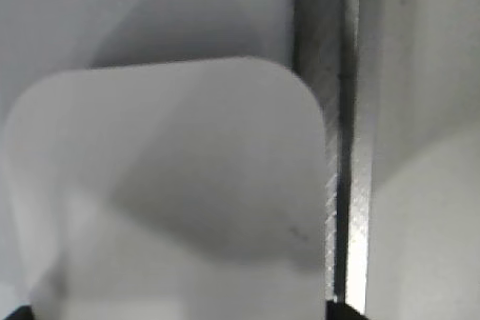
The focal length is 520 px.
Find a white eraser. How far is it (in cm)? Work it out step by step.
Position in the image: (174, 260)
Edge pixels: (30, 279), (325, 279)
Size in pixels = 325 − 30 = 295 px
True size ≈ 6.1 cm
Depth = focal length × true size ÷ size in pixels = 520 × 6.1 ÷ 295 = 10.8 cm
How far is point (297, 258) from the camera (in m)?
0.104
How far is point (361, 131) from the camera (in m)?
0.127
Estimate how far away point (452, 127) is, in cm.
12.7
